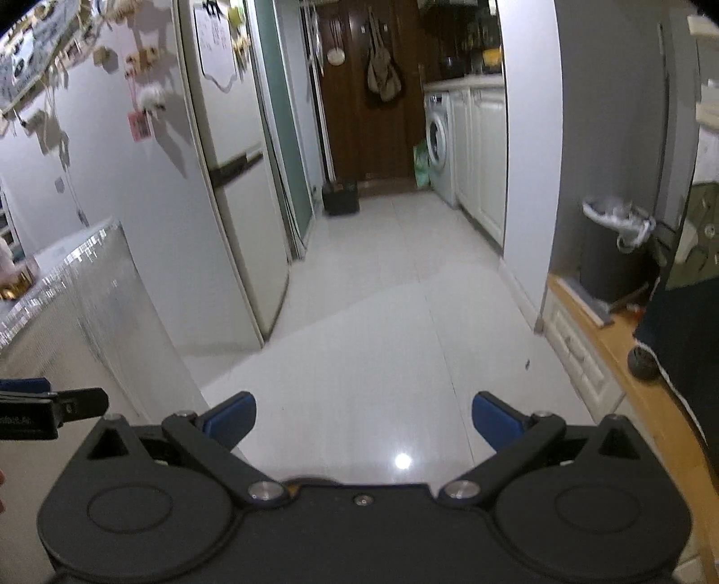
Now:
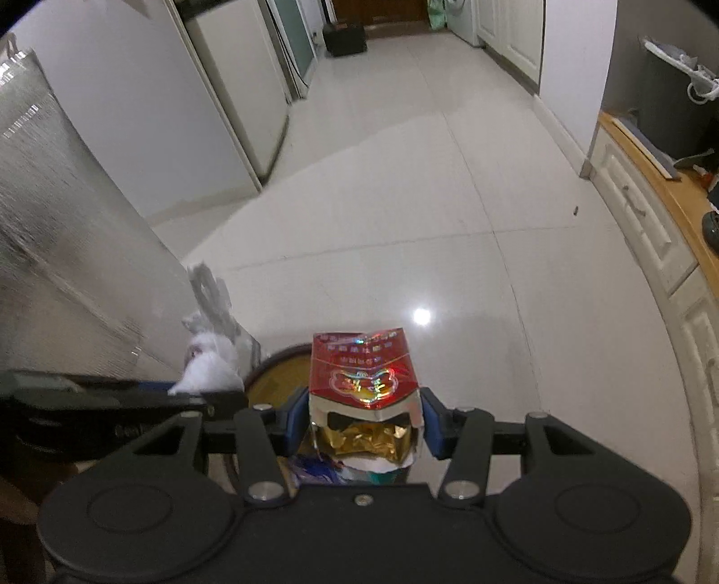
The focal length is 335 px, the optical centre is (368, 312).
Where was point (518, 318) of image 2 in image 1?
[471, 459]
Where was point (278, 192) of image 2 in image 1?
[278, 349]
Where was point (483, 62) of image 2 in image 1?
[459, 223]
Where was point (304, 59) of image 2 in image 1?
[304, 216]
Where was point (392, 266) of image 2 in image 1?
[369, 420]
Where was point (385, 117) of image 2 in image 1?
[370, 285]
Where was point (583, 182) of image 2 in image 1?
[537, 336]
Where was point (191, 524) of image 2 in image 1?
on the gripper
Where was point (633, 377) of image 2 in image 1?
hidden
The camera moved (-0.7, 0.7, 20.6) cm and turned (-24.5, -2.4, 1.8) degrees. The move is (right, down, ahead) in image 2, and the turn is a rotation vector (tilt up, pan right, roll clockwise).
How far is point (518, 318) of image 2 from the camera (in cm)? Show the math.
Same point in image 1: (471, 459)
Lens distortion: too large to triangulate
Estimated depth ~ 67.8 cm
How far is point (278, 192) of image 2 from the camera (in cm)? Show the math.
Same point in image 1: (278, 349)
Lens distortion: too large to triangulate
Estimated depth ~ 101.8 cm
